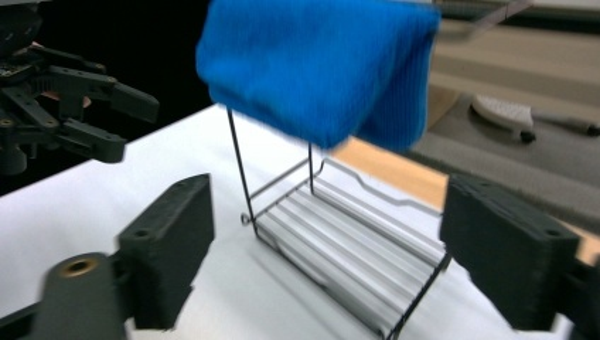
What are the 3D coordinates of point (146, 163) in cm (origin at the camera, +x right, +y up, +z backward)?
(-26.5, 1.2, -53.2)

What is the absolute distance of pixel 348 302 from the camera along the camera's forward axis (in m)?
0.316

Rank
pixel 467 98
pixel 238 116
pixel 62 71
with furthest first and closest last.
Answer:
pixel 467 98 > pixel 238 116 > pixel 62 71

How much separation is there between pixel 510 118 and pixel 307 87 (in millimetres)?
1715

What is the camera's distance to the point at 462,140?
1551 mm

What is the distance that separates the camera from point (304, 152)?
0.534 meters

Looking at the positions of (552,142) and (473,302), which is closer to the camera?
(473,302)

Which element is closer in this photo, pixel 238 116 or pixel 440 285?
pixel 440 285

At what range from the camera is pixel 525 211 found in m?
0.077

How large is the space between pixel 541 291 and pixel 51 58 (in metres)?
0.367

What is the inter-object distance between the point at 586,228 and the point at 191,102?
1764mm

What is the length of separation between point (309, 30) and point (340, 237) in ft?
0.924

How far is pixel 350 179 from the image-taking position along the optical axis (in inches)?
18.53

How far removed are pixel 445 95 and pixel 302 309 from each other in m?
1.665

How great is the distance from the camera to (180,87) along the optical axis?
152.0 cm

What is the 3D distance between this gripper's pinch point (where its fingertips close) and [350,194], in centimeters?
33.7

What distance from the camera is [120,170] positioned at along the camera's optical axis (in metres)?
0.521

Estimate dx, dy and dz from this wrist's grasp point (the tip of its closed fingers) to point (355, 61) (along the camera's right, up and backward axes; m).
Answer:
(0.016, 0.056, -0.021)

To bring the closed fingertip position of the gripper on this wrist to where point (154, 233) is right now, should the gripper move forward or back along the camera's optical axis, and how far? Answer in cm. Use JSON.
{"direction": "back", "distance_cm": 4.1}

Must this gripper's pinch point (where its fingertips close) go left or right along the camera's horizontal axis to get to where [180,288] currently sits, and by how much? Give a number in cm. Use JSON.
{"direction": "left", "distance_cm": 4.0}

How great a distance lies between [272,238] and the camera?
1.270ft

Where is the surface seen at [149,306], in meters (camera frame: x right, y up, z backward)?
(-0.036, -0.032, -0.073)

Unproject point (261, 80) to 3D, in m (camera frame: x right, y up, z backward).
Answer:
(-0.021, 0.051, -0.171)

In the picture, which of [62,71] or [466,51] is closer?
[62,71]

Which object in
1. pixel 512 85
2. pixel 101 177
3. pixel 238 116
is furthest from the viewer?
pixel 512 85

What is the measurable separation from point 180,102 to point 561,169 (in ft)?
5.915

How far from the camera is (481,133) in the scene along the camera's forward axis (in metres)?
1.590
